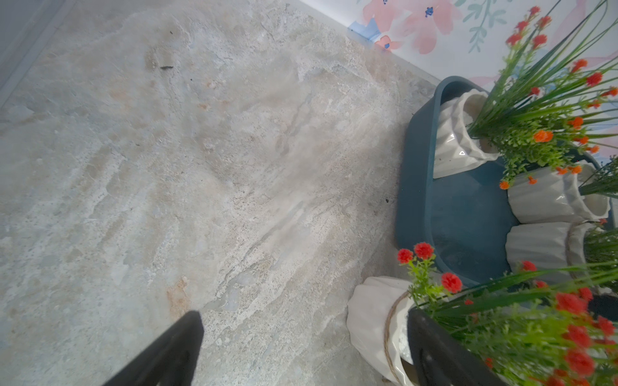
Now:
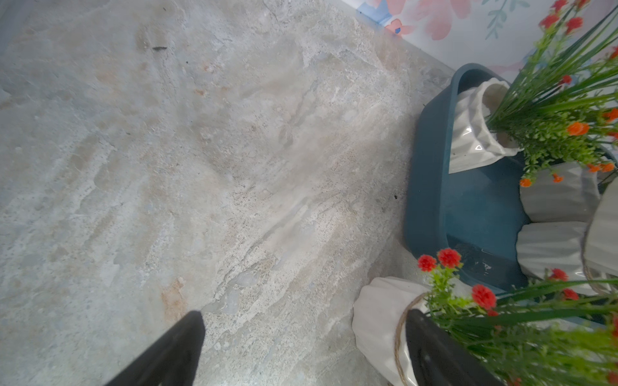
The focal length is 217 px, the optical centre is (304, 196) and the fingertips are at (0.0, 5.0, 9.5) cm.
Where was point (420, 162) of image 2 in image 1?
[408, 168]
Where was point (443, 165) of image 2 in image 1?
[428, 170]
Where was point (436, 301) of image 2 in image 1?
[417, 292]
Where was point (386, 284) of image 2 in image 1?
[378, 282]
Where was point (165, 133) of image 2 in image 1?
[171, 144]
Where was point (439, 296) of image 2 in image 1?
[419, 287]
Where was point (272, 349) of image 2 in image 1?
[270, 345]
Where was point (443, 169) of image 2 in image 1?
[428, 174]
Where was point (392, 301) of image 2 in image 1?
[382, 298]
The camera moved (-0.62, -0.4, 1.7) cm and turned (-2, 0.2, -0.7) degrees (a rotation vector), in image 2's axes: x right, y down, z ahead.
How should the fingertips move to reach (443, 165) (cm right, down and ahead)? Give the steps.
Same point in image 1: (428, 170)
Lens distortion: small
Without the rotation = (428, 170) rotated by (2, -0.2, 0.7) degrees = (428, 164)
Disparity in x = 428 - 443 = -15 px
Pixels from centre = 428 - 304 = 124 px
Depth = (focal length · move right - pixels from centre · move ahead) / disparity = (217 · (-0.62) - 124 · 1.7) / (-15) = (-134.54 - 210.8) / (-15) = -345.34 / (-15) = 23.0 cm
Right of the camera ≈ 14.7 cm
Down from the camera ≈ -3.1 cm
Offset = (right, down, depth) - fingertips = (14.7, -3.1, 23.0) - (0.0, 5.0, 9.5) = (14.7, -8.1, 13.5) cm
Between the fingers? no
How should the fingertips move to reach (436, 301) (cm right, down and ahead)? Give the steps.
Same point in image 1: (417, 292)
Lens distortion: small
Without the rotation = (417, 292) rotated by (2, -0.2, 0.7) degrees = (413, 284)
Disparity in x = 413 - 436 = -23 px
Pixels from centre = 413 - 304 = 109 px
Depth = (focal length · move right - pixels from centre · move ahead) / disparity = (217 · (-0.62) - 109 · 1.7) / (-23) = (-134.54 - 185.3) / (-23) = -319.84 / (-23) = 13.9 cm
Right of the camera ≈ 8.5 cm
Down from the camera ≈ 6.4 cm
Offset = (right, down, depth) - fingertips = (8.5, 6.4, 13.9) - (0.0, 5.0, 9.5) = (8.5, 1.4, 4.4) cm
Between the fingers? no
